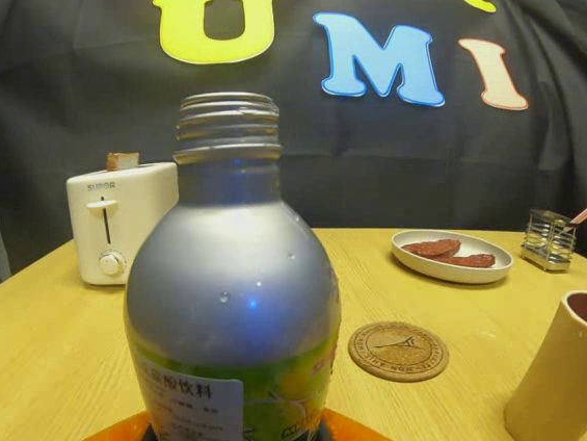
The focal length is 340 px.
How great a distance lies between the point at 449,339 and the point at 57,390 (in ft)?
1.045

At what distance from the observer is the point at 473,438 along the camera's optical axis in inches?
5.68

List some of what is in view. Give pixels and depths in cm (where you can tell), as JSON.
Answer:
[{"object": "wooden table", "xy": [1, 380], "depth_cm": 15.5}, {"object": "cup", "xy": [581, 372]}, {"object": "uncapped bottle", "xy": [232, 308], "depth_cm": 7.1}, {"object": "round coaster", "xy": [398, 351], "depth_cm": 24.3}]

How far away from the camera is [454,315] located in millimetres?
315

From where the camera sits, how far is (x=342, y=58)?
2.396 ft

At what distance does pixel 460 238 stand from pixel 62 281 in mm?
629

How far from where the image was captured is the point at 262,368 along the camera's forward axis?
2.84 inches

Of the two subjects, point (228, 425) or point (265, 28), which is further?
point (265, 28)

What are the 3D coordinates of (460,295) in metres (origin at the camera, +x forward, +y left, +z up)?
(0.368, -0.205, -0.093)

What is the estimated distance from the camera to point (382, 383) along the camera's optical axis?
0.673 ft

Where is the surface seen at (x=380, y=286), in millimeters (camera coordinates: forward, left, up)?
(395, -107, -87)

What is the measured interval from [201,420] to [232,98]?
100 millimetres

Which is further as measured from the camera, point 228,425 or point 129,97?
point 129,97

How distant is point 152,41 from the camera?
24.83 inches

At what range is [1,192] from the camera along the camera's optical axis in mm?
596

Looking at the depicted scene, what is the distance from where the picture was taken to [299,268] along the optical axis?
82mm

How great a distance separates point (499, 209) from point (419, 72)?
475 mm
